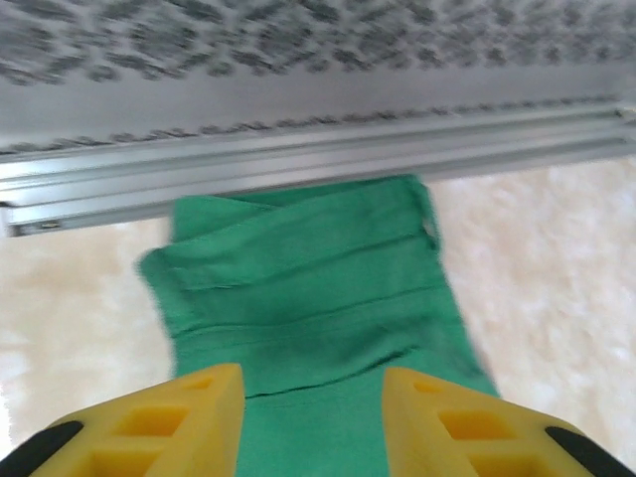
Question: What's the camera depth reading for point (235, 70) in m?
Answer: 0.216

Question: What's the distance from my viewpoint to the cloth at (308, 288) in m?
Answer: 0.246

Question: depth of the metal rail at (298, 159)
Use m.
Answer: 0.287

